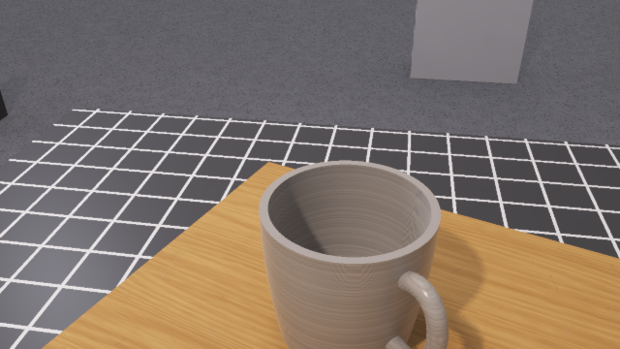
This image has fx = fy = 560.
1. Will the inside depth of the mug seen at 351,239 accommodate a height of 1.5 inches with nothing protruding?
yes
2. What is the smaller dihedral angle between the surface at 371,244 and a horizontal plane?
about 83 degrees
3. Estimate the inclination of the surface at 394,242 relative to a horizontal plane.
about 84 degrees
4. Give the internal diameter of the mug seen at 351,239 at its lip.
about 3.3 inches
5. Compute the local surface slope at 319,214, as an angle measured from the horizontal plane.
about 85 degrees
